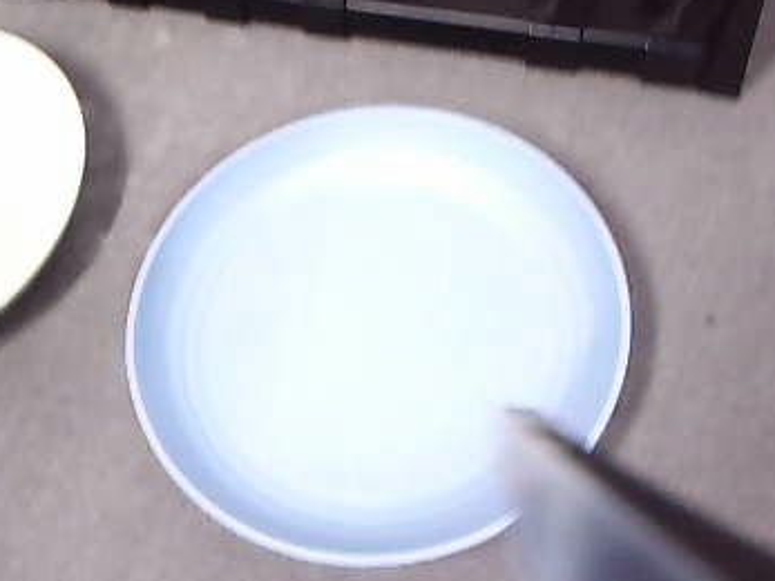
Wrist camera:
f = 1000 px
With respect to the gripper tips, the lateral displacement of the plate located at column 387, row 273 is 5.8 cm to the right.
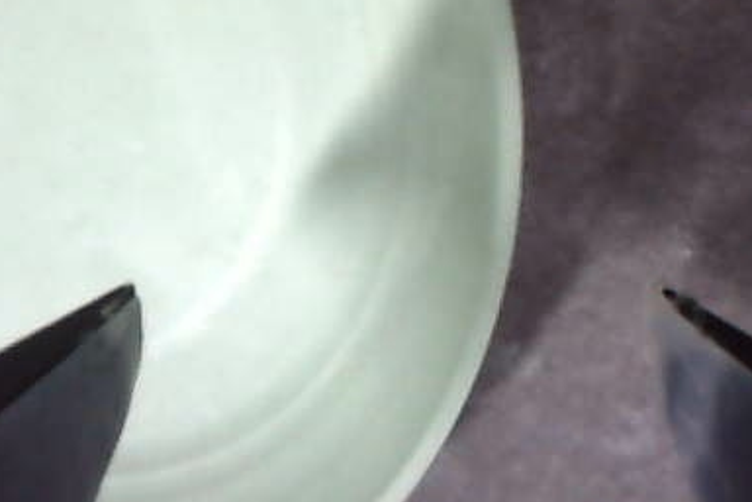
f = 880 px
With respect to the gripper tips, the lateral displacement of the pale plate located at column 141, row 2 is 4.9 cm to the left.
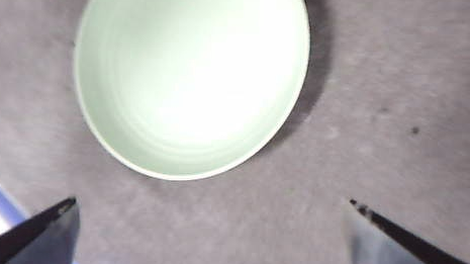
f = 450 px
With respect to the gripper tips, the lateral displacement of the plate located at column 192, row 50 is 2.1 cm to the left.
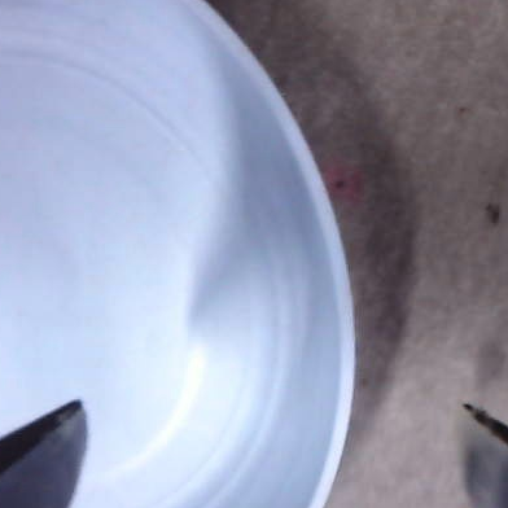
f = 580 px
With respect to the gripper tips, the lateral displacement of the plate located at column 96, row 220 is 5.2 cm to the left.
